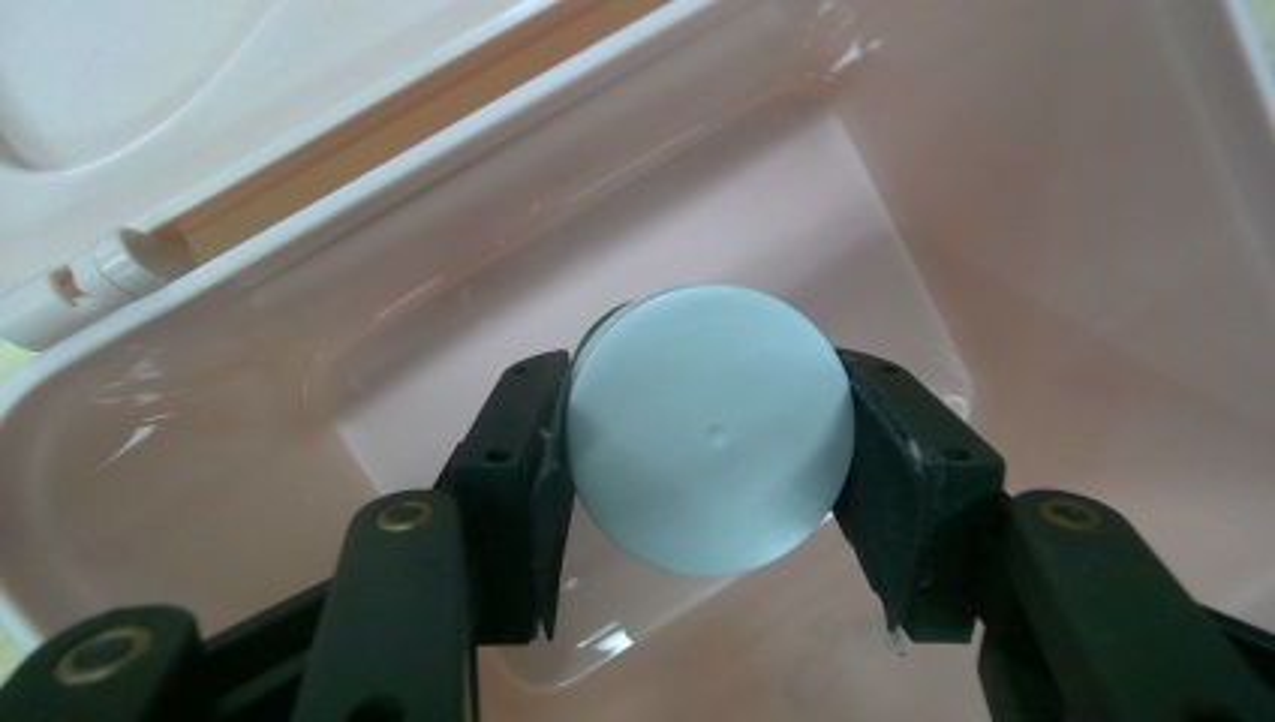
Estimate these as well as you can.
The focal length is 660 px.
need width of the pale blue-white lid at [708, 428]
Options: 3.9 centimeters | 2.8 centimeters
3.9 centimeters
